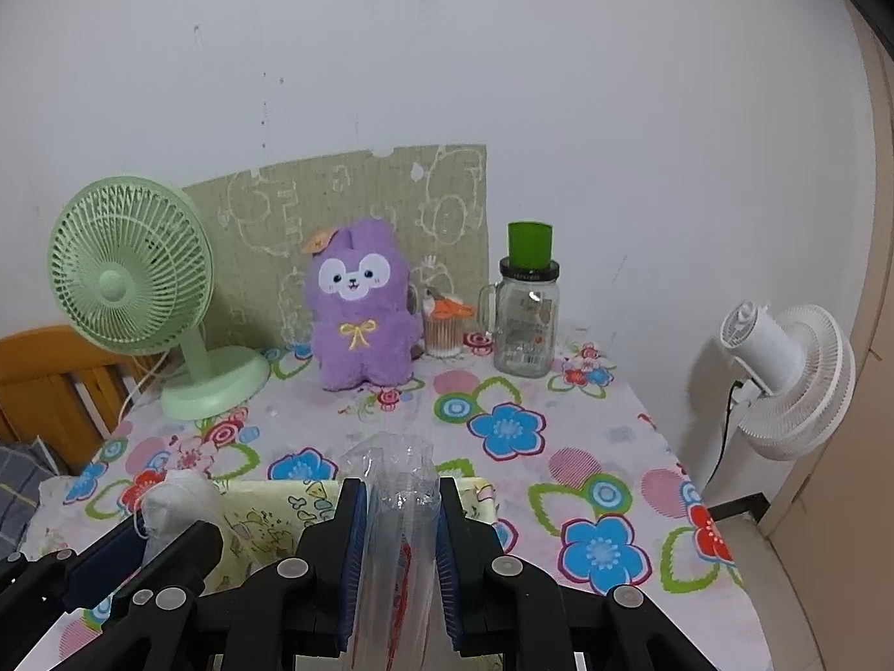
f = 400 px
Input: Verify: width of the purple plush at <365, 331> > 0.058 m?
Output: yes
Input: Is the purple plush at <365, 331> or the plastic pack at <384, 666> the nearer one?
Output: That's the plastic pack.
